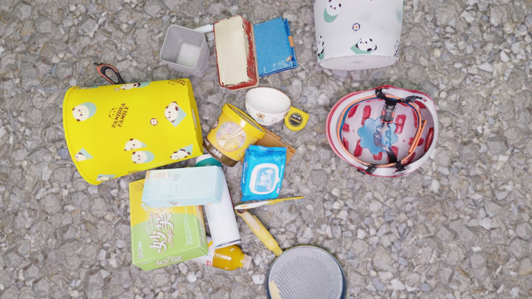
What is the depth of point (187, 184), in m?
0.83
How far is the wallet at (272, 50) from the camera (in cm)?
96.9
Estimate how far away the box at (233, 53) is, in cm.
93.8
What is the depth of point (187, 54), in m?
0.89
